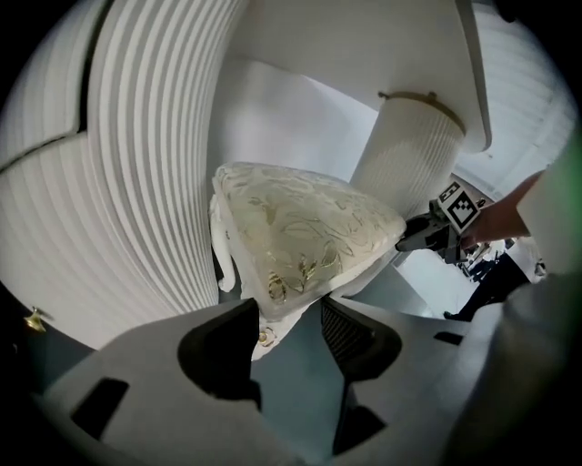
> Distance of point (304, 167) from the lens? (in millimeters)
593
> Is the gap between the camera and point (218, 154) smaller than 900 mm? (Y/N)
Y.
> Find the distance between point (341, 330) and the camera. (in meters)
0.072
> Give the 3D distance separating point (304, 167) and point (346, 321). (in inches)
24.8
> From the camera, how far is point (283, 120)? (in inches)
16.7
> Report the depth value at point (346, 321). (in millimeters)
68
